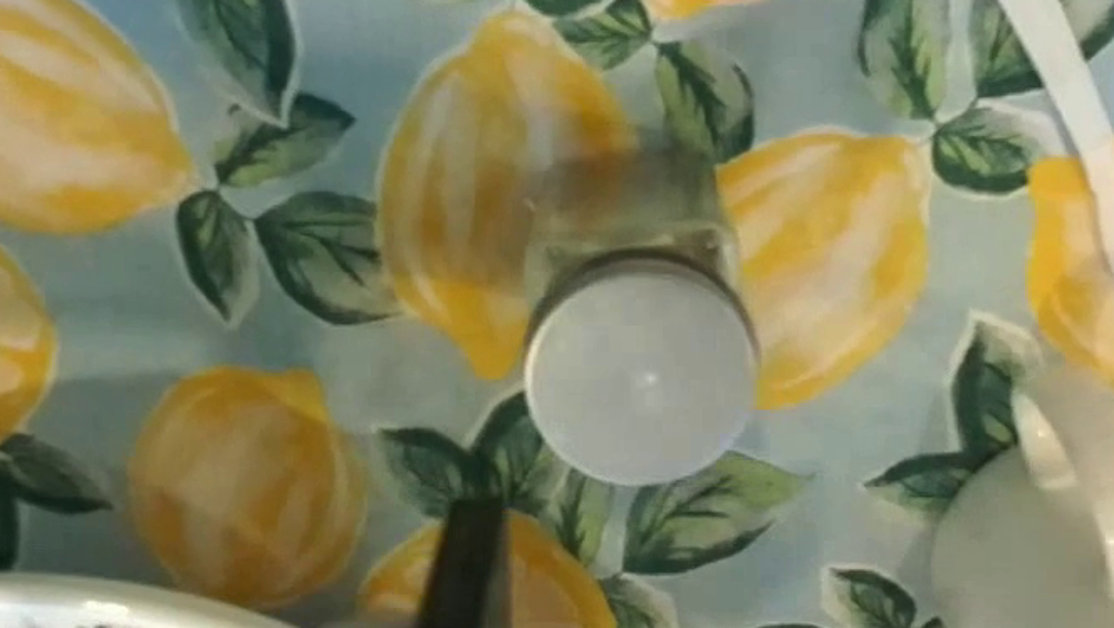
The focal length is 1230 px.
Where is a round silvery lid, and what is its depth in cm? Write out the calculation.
Location: (643, 348)
Edge pixels: (525, 371), (757, 371)
Size in the image = 757 - 525 = 232 px
Real size ~ 4.2 cm
Depth = focal length * real size / size in the image = 1230 * 4.2 / 232 = 22.3 cm
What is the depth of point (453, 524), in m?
0.144
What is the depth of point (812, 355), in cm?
33.2
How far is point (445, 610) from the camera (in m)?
0.127
